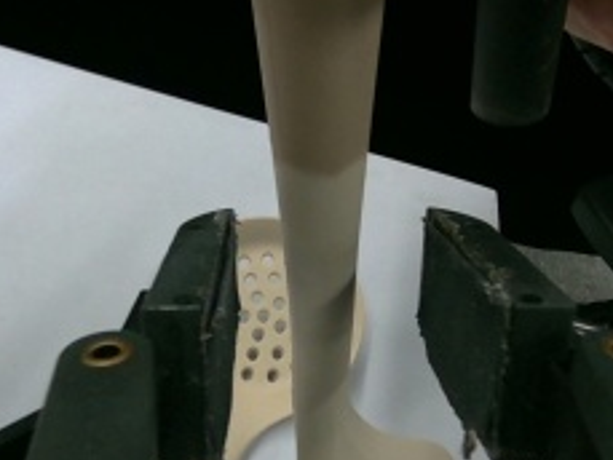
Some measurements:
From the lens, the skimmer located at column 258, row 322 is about 30cm away.
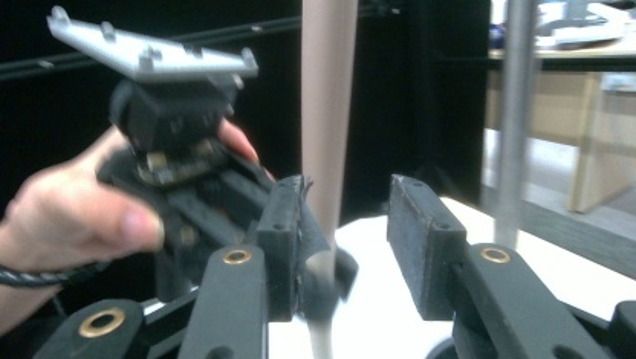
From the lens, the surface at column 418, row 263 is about 8cm away.
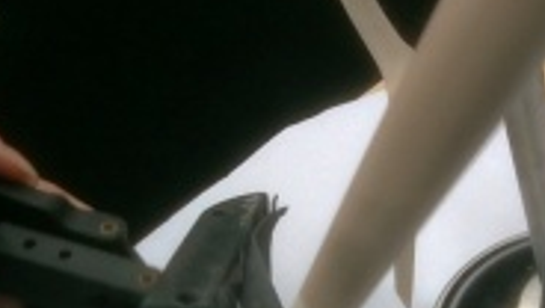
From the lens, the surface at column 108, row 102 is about 101cm away.
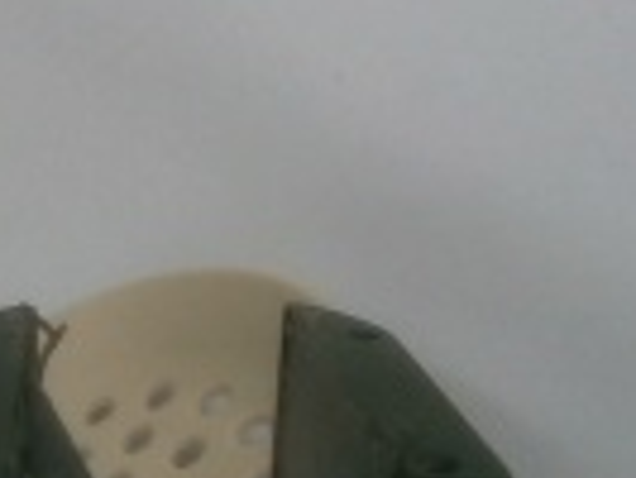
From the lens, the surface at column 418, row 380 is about 9cm away.
